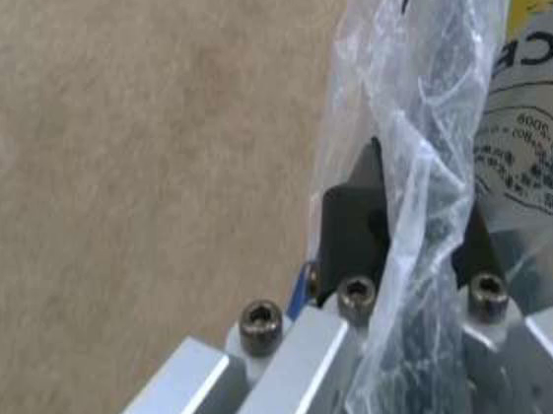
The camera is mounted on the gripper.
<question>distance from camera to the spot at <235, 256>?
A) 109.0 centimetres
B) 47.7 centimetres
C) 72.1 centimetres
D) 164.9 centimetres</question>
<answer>B) 47.7 centimetres</answer>
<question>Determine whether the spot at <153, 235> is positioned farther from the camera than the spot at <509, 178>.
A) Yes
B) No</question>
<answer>A) Yes</answer>
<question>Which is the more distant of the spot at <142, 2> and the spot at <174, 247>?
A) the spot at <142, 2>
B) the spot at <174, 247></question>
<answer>A) the spot at <142, 2></answer>
